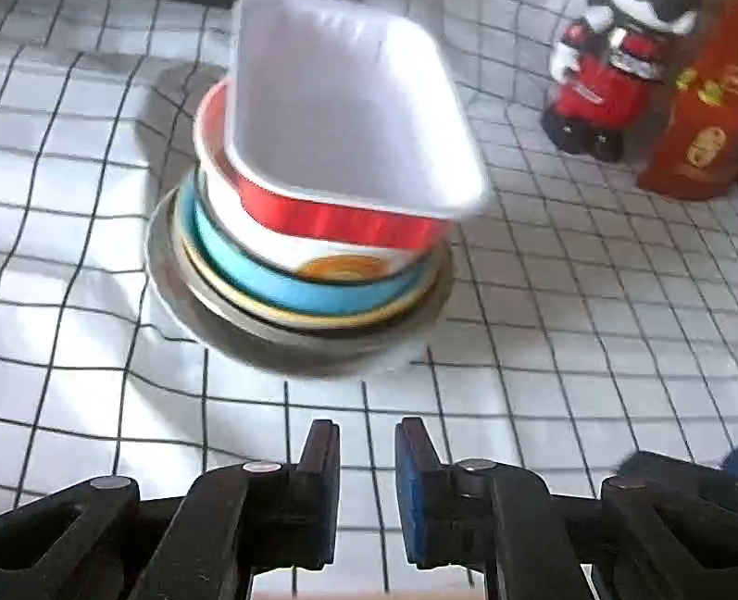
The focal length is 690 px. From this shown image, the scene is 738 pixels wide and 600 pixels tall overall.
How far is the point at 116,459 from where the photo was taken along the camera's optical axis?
33.7 centimetres

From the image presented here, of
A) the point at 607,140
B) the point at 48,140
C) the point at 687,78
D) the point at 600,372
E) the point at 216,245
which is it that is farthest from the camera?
the point at 607,140

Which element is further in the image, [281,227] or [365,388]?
[365,388]

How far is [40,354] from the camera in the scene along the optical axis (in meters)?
0.361

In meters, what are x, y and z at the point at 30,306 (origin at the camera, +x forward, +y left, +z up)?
(0.376, 0.201, -0.005)

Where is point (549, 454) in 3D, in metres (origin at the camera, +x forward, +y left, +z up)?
(0.422, -0.115, -0.099)

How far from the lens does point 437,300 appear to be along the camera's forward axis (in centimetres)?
39.6

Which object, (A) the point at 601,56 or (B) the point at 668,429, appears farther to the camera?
(A) the point at 601,56

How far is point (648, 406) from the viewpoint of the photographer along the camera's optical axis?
0.476 m

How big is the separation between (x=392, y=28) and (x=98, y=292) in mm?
236

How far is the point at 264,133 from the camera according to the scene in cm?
33.8

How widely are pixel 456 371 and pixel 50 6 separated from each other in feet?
1.613

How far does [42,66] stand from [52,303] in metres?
0.200

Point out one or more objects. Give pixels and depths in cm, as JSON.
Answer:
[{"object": "blue bowl", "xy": [266, 286], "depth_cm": 34.4}, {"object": "grey plate", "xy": [229, 318], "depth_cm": 34.9}, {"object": "red-and-white rectangular tray", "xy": [340, 110], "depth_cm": 37.7}]

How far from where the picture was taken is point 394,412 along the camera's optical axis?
0.412 m

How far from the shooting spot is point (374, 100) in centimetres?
38.6

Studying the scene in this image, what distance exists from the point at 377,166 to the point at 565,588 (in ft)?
0.984

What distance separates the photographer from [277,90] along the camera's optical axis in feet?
1.195
